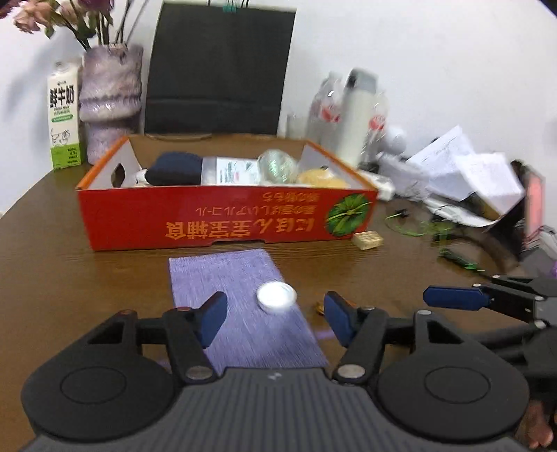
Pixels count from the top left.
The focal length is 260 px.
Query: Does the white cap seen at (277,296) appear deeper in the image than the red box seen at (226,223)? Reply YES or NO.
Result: NO
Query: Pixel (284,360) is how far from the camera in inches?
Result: It's 6 inches away.
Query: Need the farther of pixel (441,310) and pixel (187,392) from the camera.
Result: I think pixel (441,310).
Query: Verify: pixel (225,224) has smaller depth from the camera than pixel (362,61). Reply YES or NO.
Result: YES
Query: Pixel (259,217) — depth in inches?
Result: Depth: 10 inches.
